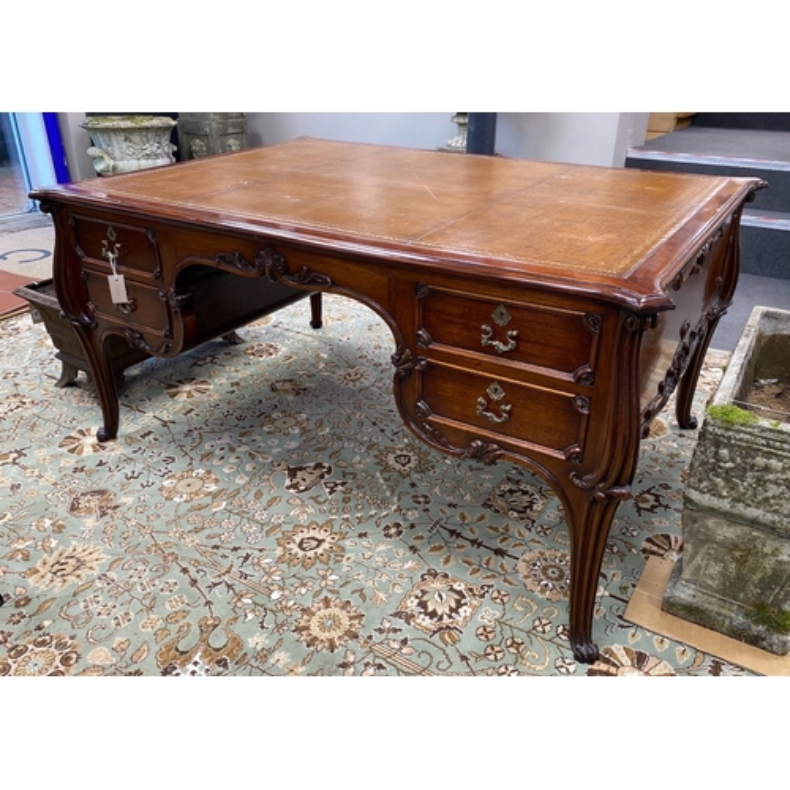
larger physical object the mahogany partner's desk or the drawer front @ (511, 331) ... mahogany partner's desk
